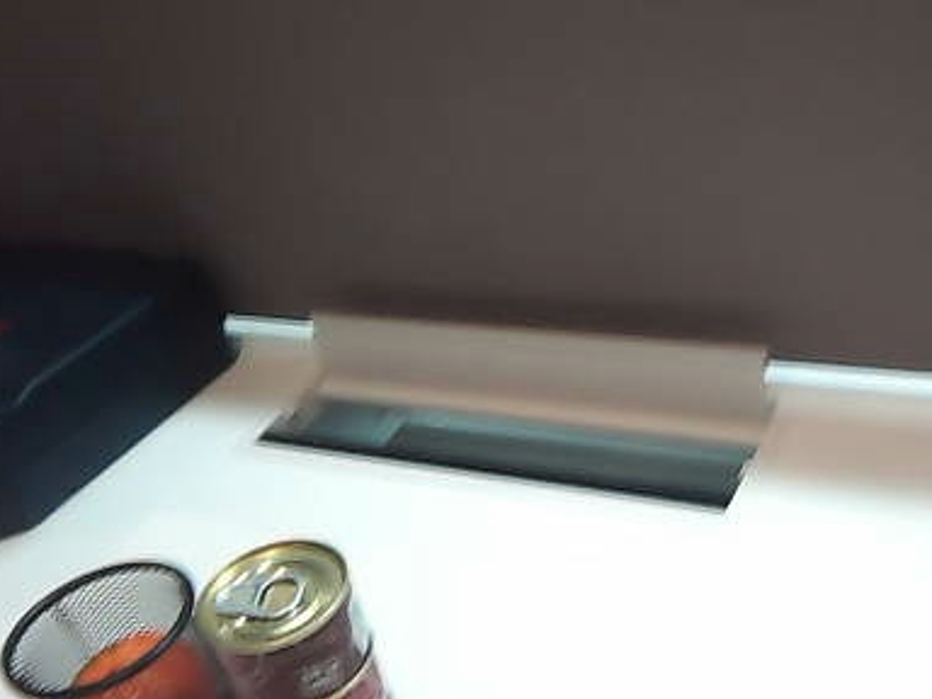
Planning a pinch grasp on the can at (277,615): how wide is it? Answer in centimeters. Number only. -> 4.9
